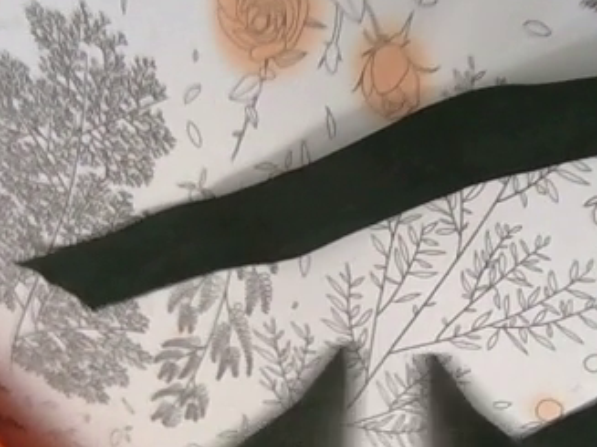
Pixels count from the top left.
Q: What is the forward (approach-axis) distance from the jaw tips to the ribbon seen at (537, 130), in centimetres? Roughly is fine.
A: 6 centimetres
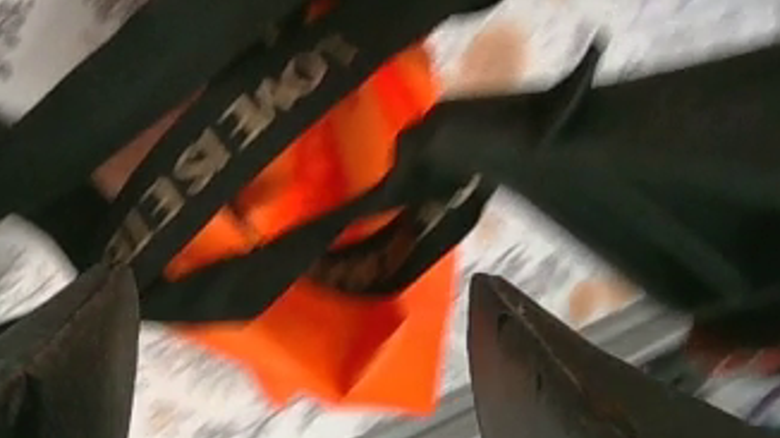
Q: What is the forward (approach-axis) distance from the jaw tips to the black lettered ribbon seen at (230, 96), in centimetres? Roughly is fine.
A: 8 centimetres
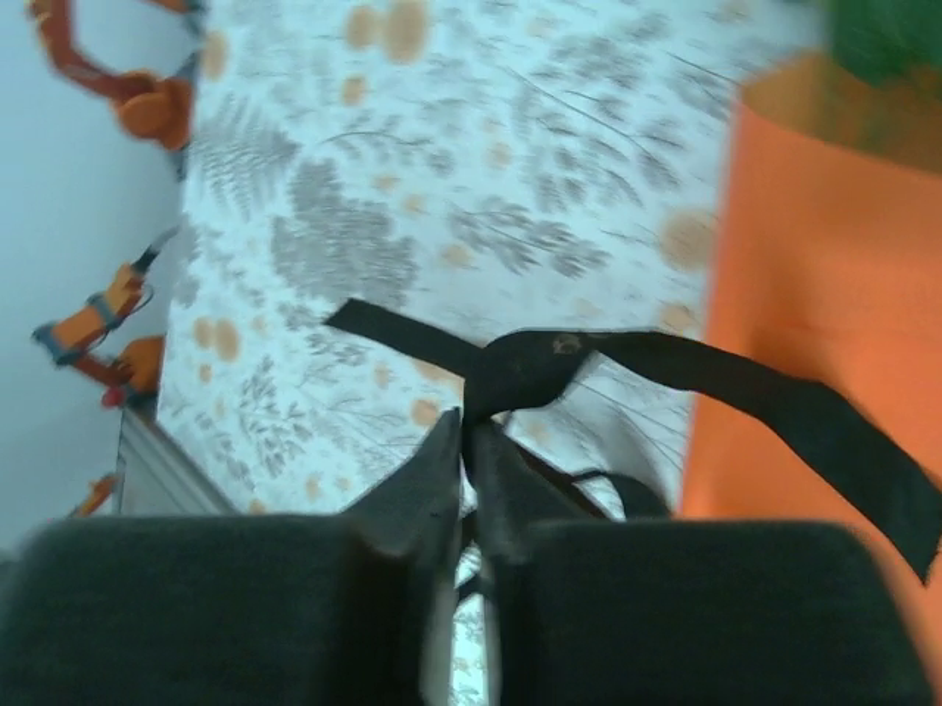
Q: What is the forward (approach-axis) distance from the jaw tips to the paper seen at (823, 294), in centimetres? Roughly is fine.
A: 5 centimetres
